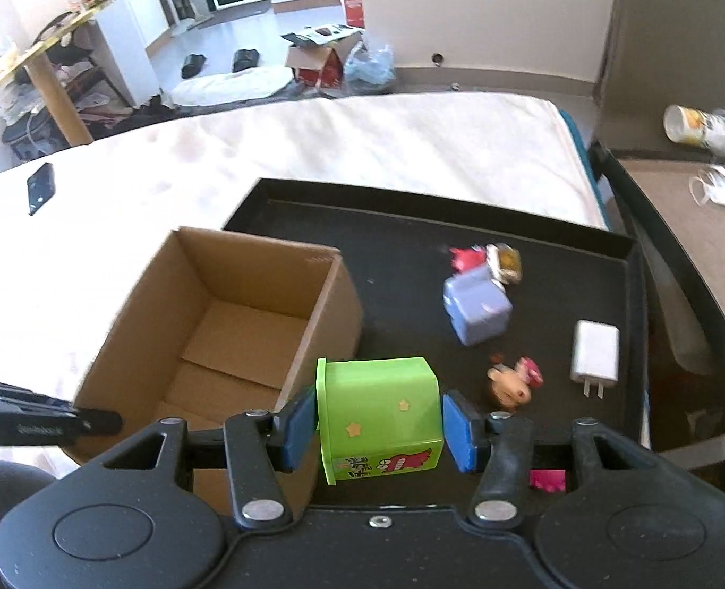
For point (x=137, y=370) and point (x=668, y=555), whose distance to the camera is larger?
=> point (x=137, y=370)
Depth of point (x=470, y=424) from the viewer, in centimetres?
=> 9.4
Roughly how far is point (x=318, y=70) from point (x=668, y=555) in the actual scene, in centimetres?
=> 157.7
